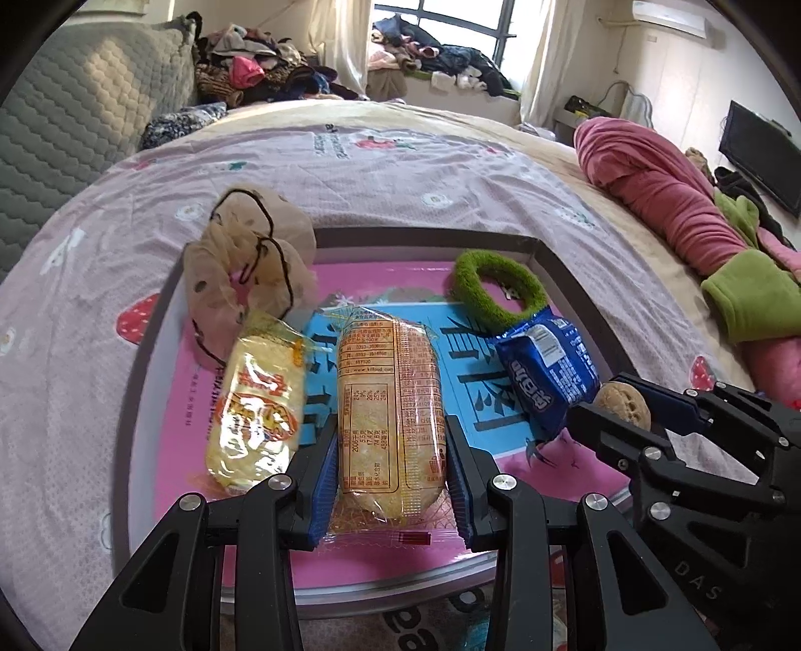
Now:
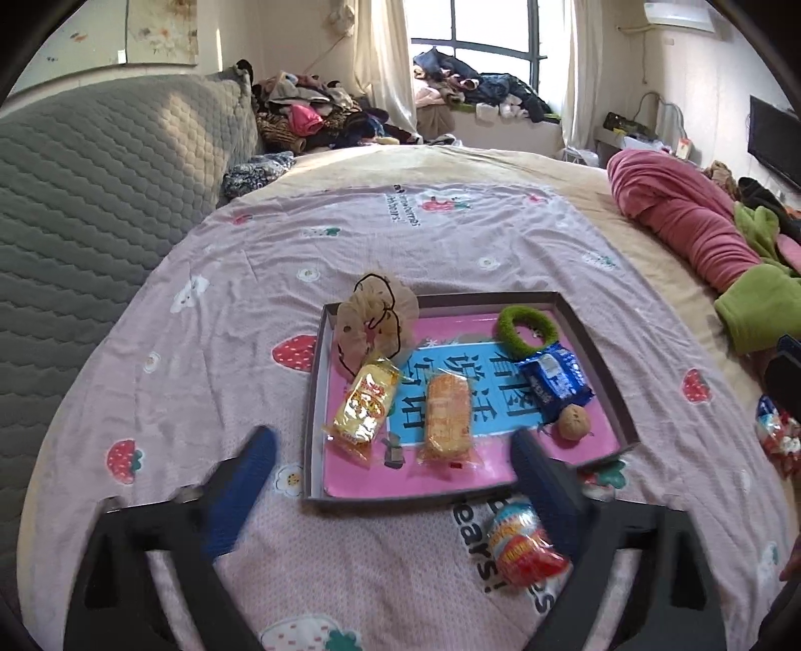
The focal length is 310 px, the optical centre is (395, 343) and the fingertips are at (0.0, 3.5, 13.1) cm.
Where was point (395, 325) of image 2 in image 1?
[279, 263]
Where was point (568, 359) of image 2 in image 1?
[571, 336]
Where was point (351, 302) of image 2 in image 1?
[204, 240]
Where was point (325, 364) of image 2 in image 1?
[172, 337]
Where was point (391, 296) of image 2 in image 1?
[267, 222]
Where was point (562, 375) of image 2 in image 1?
[566, 361]
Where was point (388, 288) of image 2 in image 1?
[261, 209]
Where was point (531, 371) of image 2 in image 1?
[515, 352]
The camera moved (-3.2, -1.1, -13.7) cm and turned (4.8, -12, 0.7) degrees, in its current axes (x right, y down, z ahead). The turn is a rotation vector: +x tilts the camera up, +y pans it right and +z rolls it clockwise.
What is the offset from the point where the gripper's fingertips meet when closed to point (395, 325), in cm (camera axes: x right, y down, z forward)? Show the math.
Same point in image 1: (279, 263)
Lens distortion: too large to triangulate
Depth by eye ≈ 31.5 cm
Right of the camera = (x - centre x) × depth / focal length = (395 - 395) × 31.5 / 310 = 0.0 cm
Down from the camera = (y - centre y) × depth / focal length = (325 - 343) × 31.5 / 310 = -1.8 cm
From the fingertips = (right, down, depth) - fingertips = (0.0, -1.8, 31.5) - (0.0, 3.5, 13.1) = (0.0, -5.3, 18.4) cm
Is that point where the fingertips would close? no
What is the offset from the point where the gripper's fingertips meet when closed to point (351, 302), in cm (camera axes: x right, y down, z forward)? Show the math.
Same point in image 1: (204, 240)
Lens distortion: too large to triangulate
Depth by eye ≈ 31.8 cm
Right of the camera = (x - centre x) × depth / focal length = (351 - 395) × 31.8 / 310 = -4.5 cm
Down from the camera = (y - centre y) × depth / focal length = (302 - 343) × 31.8 / 310 = -4.2 cm
From the fingertips = (right, down, depth) - fingertips = (-4.5, -4.2, 31.8) - (0.0, 3.5, 13.1) = (-4.5, -7.7, 18.7) cm
Is that point where the fingertips would close? no
